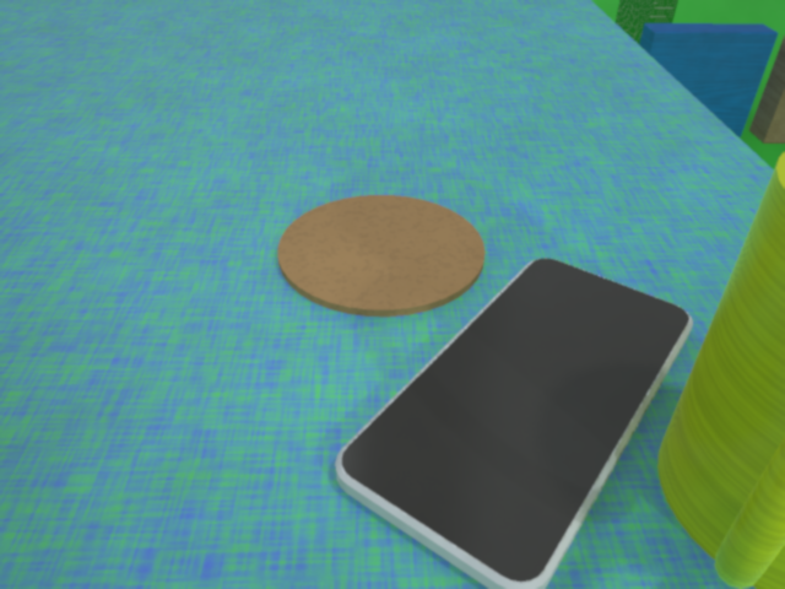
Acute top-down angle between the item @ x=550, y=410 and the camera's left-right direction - 53°
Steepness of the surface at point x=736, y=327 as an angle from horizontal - 90°
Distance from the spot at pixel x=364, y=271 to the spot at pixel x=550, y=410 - 114 mm
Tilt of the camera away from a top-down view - 52°
